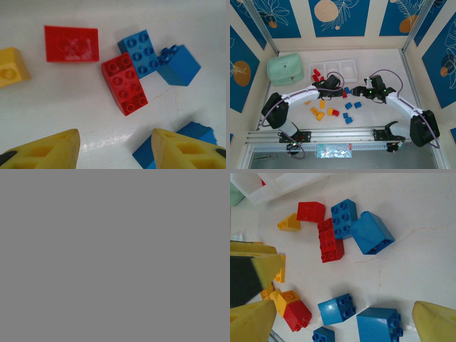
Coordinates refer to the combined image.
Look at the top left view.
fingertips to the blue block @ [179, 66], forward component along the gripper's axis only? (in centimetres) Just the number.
8.1

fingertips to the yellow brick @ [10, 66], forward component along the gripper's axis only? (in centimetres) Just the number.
3.3

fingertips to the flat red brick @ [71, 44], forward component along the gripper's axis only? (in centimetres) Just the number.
6.2

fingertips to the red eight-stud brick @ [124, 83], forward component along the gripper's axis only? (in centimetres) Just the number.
6.5

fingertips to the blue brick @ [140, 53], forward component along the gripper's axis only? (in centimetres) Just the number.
8.0

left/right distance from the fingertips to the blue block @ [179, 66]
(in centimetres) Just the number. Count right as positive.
7.3

